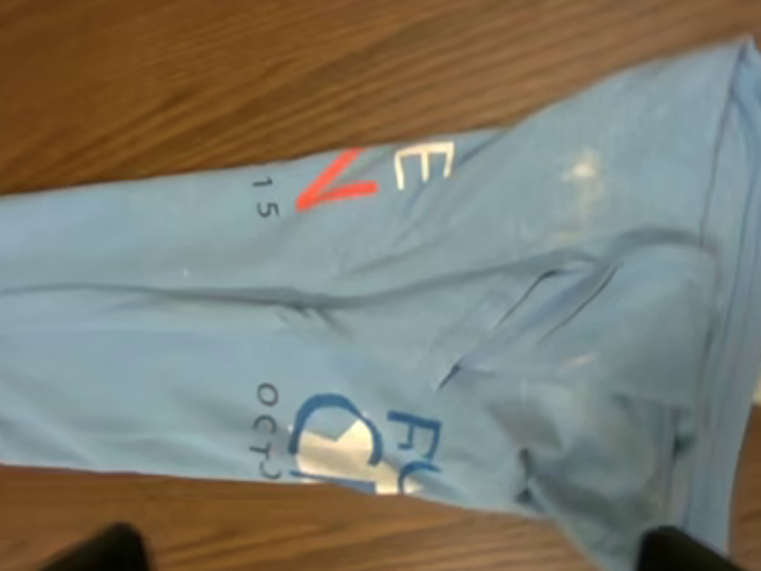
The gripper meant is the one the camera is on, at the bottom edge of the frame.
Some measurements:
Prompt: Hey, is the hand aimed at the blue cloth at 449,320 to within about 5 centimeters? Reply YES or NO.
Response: NO.

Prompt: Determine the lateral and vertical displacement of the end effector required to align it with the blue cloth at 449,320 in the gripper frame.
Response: Right by 31 millimeters, down by 87 millimeters.

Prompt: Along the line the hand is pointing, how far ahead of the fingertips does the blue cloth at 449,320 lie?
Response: Around 270 millimeters.

